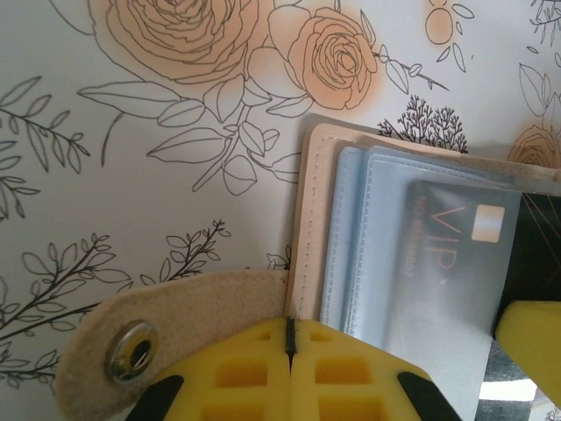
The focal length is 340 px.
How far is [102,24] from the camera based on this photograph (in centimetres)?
6.8

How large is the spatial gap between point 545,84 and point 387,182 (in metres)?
0.099

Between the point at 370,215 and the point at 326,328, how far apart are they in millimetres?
34

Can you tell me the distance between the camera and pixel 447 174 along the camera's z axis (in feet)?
0.339

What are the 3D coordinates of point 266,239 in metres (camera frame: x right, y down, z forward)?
(-0.004, 0.008, 0.091)

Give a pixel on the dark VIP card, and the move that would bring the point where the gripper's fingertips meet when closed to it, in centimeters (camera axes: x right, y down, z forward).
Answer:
[446,273], offset (4.9, -1.5, 1.3)

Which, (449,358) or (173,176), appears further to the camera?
(449,358)

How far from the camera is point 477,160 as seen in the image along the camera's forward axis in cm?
11.9

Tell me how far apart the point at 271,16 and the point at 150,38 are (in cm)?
3.0

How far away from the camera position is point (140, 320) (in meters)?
0.076

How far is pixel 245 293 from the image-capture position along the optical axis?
0.089 metres

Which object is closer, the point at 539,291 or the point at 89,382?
the point at 89,382

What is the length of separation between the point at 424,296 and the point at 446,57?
0.078m

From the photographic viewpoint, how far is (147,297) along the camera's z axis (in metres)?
0.077

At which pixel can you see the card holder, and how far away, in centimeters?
[309, 219], 9.3 centimeters

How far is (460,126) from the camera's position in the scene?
0.119 metres

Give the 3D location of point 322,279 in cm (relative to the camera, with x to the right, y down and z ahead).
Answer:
(1.1, 1.9, 9.6)

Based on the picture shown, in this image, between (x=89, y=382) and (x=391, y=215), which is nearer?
(x=89, y=382)

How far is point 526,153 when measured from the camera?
0.139 meters
